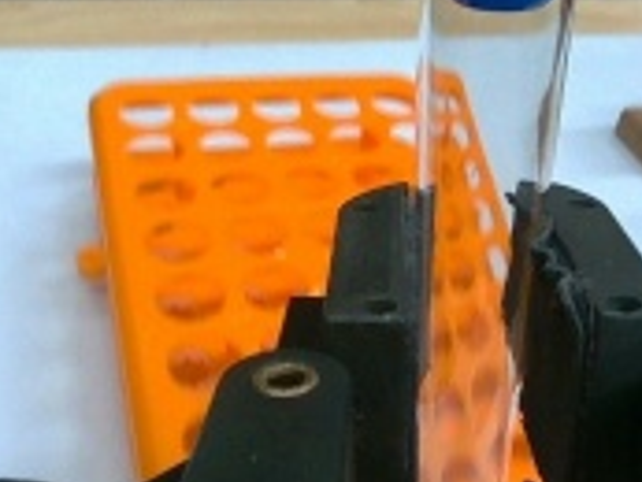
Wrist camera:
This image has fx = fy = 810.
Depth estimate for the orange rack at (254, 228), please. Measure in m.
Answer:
That's 0.240 metres.
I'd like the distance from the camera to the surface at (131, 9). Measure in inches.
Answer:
That's 18.8 inches.
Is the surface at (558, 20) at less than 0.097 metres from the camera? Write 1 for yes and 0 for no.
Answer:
1
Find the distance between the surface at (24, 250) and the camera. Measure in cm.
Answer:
I'd estimate 29.1 centimetres.
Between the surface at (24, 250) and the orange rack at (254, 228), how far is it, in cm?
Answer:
Around 9.8 centimetres, point to point.
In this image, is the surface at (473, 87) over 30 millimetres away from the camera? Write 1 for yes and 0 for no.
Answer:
1
